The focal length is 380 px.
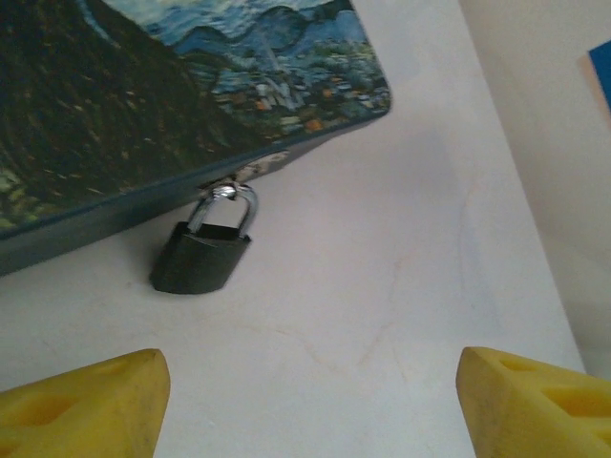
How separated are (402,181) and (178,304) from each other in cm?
21.9

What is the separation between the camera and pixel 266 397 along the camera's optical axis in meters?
0.17

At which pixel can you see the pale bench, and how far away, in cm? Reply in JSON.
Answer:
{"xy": [410, 286], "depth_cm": 28.0}

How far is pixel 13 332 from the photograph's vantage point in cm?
11.6

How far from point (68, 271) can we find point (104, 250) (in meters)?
0.01

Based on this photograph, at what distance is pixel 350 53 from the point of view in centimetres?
15.5

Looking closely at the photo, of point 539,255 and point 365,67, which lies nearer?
point 365,67

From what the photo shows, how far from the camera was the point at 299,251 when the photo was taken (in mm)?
210

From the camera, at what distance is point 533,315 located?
0.45 m

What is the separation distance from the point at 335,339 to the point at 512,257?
0.34 metres

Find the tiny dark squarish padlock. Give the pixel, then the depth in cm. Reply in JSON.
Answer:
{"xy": [199, 260], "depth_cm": 14.1}

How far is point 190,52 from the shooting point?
0.318 ft

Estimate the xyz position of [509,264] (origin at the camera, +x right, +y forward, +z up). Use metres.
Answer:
(0.241, 0.442, -0.045)

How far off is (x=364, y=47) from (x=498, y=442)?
15.3 centimetres

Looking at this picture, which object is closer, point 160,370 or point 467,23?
point 160,370

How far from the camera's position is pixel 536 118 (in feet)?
1.99

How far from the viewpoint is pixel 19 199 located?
0.06 m

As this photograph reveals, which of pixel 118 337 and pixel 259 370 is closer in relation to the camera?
pixel 118 337

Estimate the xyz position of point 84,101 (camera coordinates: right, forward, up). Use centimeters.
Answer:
(-4.5, 7.5, 2.5)
